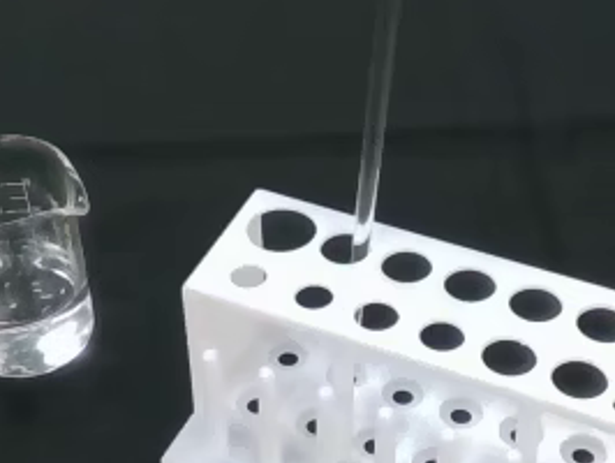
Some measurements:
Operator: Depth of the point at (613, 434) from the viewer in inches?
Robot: 21.2 inches
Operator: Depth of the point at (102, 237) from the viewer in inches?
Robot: 29.5 inches
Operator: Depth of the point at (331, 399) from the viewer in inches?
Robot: 23.2 inches
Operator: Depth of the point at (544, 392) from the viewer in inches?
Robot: 21.4 inches
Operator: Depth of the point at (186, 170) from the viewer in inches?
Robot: 31.1 inches
